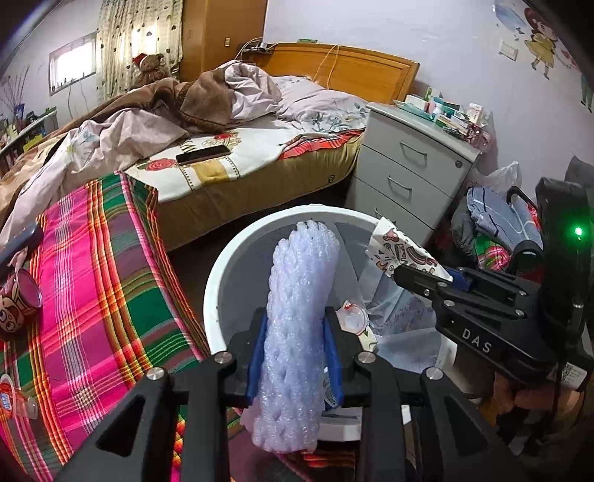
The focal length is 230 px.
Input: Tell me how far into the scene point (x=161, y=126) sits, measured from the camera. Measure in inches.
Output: 22.4 in
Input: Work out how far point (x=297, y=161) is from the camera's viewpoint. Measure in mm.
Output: 648 mm
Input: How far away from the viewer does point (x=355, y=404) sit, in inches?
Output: 2.5 in
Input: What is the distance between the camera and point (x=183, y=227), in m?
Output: 0.526 m
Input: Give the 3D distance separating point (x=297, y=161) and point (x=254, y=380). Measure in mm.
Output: 664 mm
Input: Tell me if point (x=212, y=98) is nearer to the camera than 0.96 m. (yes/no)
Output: yes
